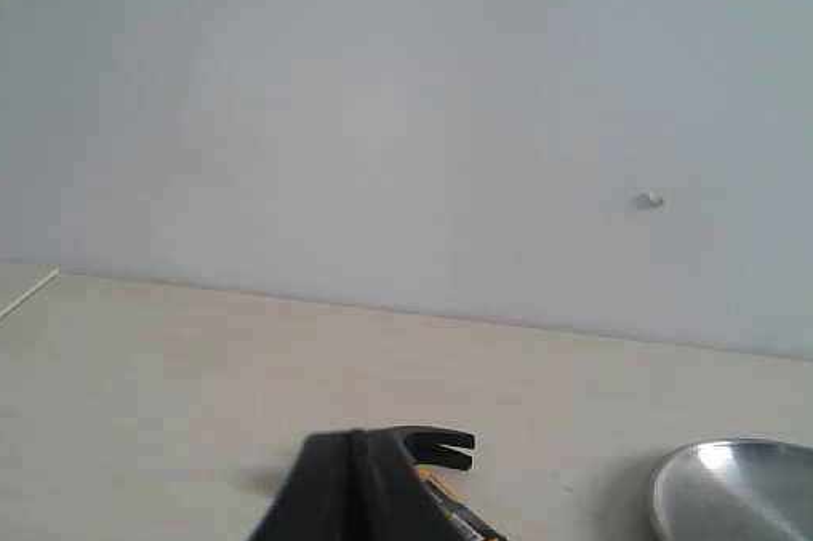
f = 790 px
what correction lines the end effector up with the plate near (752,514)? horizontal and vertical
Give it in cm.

24.4 right / 22.5 down

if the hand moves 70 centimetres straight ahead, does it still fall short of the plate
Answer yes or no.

no

